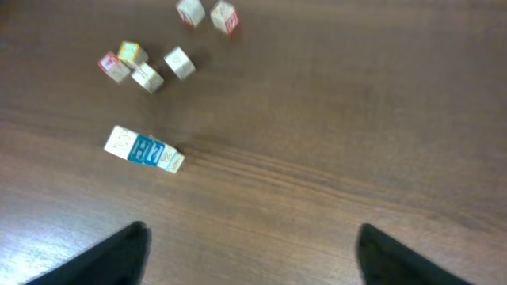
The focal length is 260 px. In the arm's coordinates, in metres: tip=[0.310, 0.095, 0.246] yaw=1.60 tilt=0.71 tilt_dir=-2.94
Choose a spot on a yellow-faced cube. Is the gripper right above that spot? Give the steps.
Yellow-faced cube: at (132, 55)
Spot straight below the gripper: (280, 219)
Error right in the picture ≈ -0.228 m
Error up in the picture ≈ 0.249 m
Picture right, in the arm's axes = (cos(yaw), sin(yaw)) = (cos(1.60), sin(1.60)) = (-0.029, 1.000)
Picture up, in the arm's axes = (-sin(yaw), cos(yaw)) = (-1.000, -0.029)
Move = error right * picture right + error up * picture up = -0.228 * (-0.029, 1.000) + 0.249 * (-1.000, -0.029) = (-0.242, -0.235) m
New position = tip + move = (0.310, 0.095) + (-0.242, -0.235) = (0.068, -0.140) m
Distance to move = sqrt((-0.242)^2 + (-0.235)^2) = 0.337 m
Lined up (within 0.02 m)? 0.337 >= 0.02, so no
